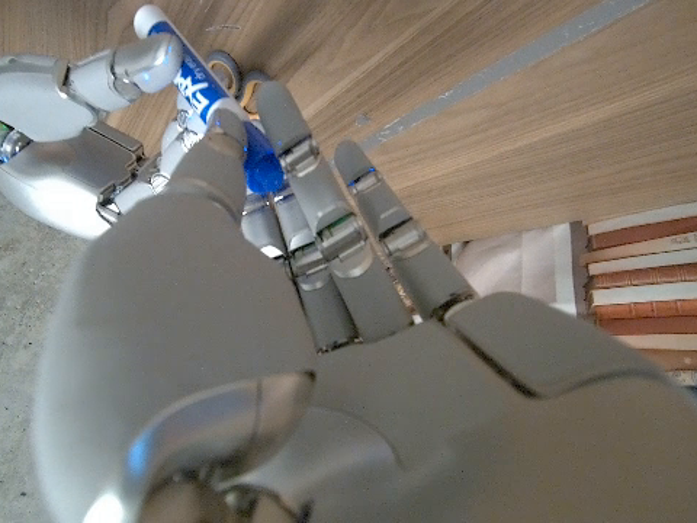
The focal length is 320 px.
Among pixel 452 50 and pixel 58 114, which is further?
pixel 452 50

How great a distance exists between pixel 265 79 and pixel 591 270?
0.448 metres

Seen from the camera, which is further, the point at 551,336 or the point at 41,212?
the point at 41,212

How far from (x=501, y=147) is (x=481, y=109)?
60 millimetres

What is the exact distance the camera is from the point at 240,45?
326mm

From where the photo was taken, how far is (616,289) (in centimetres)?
43.1

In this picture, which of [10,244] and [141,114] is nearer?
[141,114]

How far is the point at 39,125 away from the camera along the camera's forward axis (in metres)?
0.160

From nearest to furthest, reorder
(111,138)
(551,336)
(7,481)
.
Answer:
(551,336), (111,138), (7,481)

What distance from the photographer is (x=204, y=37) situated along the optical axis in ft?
1.055

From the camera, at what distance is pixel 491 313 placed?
0.077m

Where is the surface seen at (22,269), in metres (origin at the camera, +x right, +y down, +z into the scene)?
(-0.656, 0.014, 0.554)

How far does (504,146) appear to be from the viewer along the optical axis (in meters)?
0.395

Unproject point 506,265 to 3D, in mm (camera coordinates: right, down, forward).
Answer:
(228, 6, 527)

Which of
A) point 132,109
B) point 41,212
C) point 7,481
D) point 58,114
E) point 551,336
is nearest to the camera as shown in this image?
point 551,336

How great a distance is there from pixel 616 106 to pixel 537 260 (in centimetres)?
20.9

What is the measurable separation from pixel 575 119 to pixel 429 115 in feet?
0.438

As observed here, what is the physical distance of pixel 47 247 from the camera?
58.8 cm

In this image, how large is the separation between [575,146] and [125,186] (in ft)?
1.400

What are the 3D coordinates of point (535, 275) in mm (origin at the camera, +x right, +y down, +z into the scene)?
(252, 19, 496)

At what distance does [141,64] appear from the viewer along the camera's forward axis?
0.143m

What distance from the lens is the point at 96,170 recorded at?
0.598 ft

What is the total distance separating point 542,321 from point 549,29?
11.87 inches
